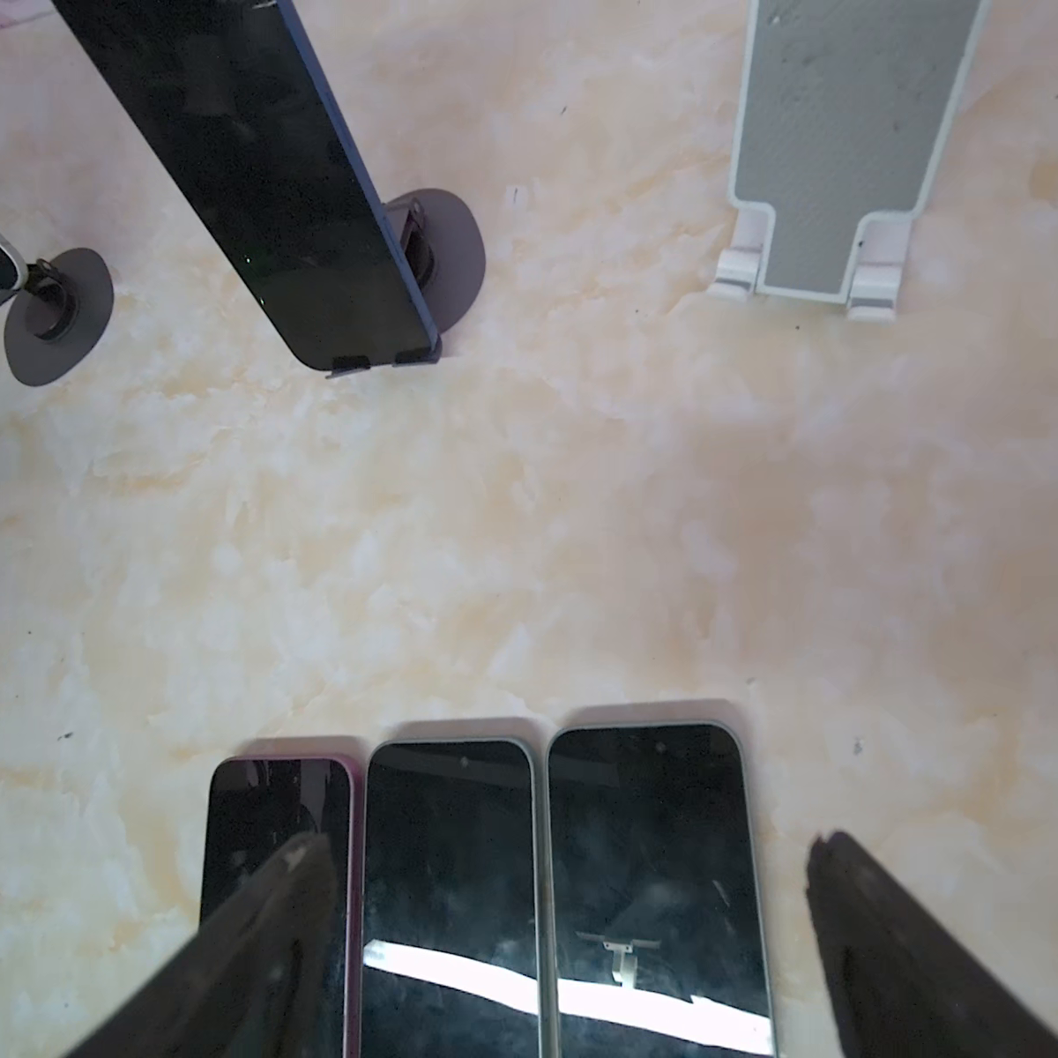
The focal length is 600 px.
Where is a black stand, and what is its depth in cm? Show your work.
Position in the image: (61, 306)
Edges: (26, 384), (89, 250)
Size in the image = sqrt((89 - 26)^2 + (384 - 250)^2) = 148 px
True size: about 8.7 cm
Distance = focal length * true size / size in the image = 600 * 8.7 / 148 = 35.3 cm
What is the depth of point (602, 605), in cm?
23.7
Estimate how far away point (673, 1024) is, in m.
0.195
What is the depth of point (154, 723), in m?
0.280
